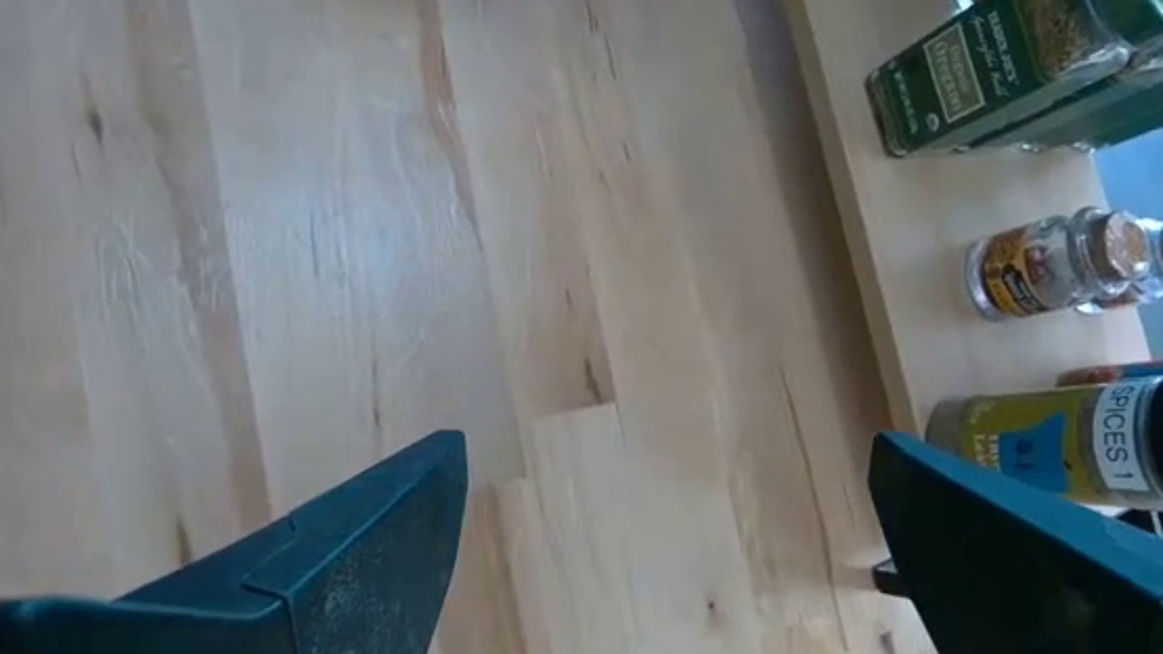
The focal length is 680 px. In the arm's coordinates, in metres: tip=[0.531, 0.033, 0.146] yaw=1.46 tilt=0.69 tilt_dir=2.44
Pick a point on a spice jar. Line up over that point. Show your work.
Spice jar: at (1063, 263)
Spot straight below the gripper: (461, 468)
Gap right in the image ~ 0.231 m
Gap up in the image ~ 0.084 m
Image right, in the arm's axes = (cos(yaw), sin(yaw)) = (cos(1.46), sin(1.46)) = (0.111, 0.994)
Image up, in the arm's axes = (-sin(yaw), cos(yaw)) = (-0.994, 0.111)
Move = gap right * image right + gap up * image up = 0.231 * (0.111, 0.994) + 0.084 * (-0.994, 0.111) = (-0.058, 0.239) m
Goal = tip + move = (0.531, 0.033) + (-0.058, 0.239) = (0.473, 0.272) m
Length of the move = sqrt((-0.058)**2 + 0.239**2) = 0.246 m
Lined up to begin with (within 0.02 m)? 0.246 >= 0.02, so no
